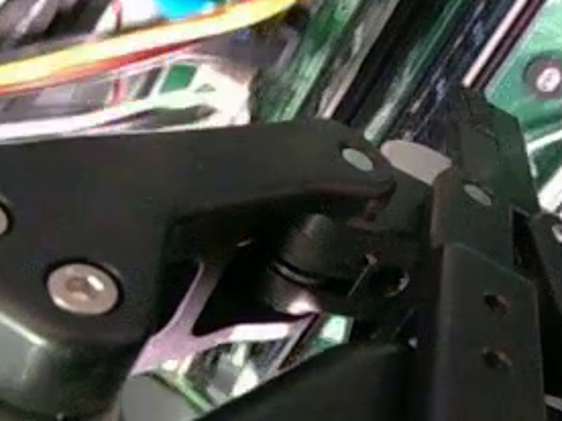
**What is the depth value of pixel <190, 155> in mm? A rough figure will do.**
104 mm.

**hey which is further back, pixel <300, 135> or pixel <94, 210>**
Pixel <300, 135>.

**Is the separation between pixel <410, 371> and the camera under 200 mm?**
Yes.

**Given pixel <239, 53> and pixel <497, 407>, return the one farther from the camera.**
Pixel <239, 53>.

**Camera distance of pixel <231, 92> in mm? A rough figure will do.**
178 mm.

**What's the 3D distance pixel <410, 371> to pixel <239, 53> in mm? A rough figure will do.**
90 mm.

